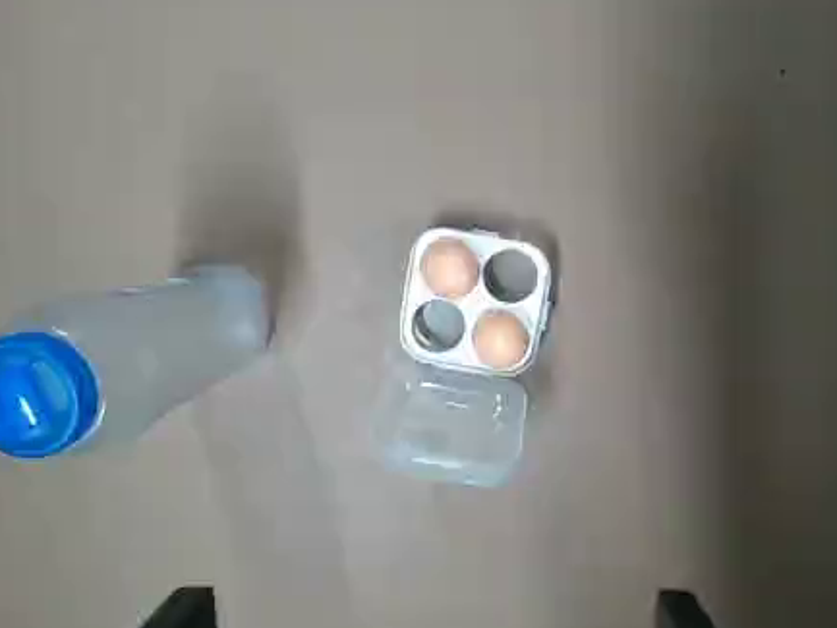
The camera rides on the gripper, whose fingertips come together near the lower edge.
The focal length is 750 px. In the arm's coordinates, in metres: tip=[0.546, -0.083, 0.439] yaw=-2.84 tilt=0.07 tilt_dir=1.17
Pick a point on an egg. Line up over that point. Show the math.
Egg: at (449, 267)
Spot straight below the gripper: (504, 330)
Error right in the picture ~ -0.040 m
Error up in the picture ~ 0.045 m
Picture right, in the arm's axes = (cos(yaw), sin(yaw)) = (cos(-2.84), sin(-2.84)) = (-0.955, -0.297)
Picture up, in the arm's axes = (-sin(yaw), cos(yaw)) = (0.297, -0.955)
Move = error right * picture right + error up * picture up = -0.040 * (-0.955, -0.297) + 0.045 * (0.297, -0.955) = (0.052, -0.031) m
Goal = tip + move = (0.546, -0.083) + (0.052, -0.031) = (0.598, -0.114) m
Length of the move = sqrt(0.052**2 + (-0.031)**2) = 0.061 m
Lined up before the move (within 0.02 m)? 0.061 >= 0.02, so no
